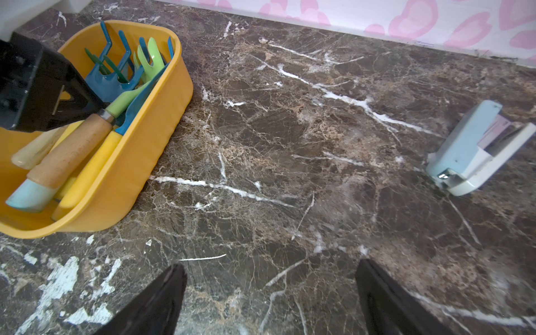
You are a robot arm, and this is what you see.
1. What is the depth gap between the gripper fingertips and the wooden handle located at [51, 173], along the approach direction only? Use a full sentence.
Along the tool axis, the wooden handle located at [51, 173] sits beyond the tool tip by 96 millimetres.
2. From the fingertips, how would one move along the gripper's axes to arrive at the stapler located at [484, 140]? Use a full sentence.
The end effector reaches the stapler located at [484, 140] with its fingertips after moving 216 millimetres right, 27 millimetres up and 121 millimetres forward.
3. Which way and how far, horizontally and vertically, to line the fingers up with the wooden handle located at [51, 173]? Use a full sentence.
Depth aside, aligning with the wooden handle located at [51, 173] needs a move of 214 millimetres left and 2 millimetres up.
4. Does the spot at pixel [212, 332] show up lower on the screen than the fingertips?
Yes.
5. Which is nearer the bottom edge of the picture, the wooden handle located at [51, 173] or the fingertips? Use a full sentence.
The fingertips are closer to the bottom edge than the wooden handle located at [51, 173].
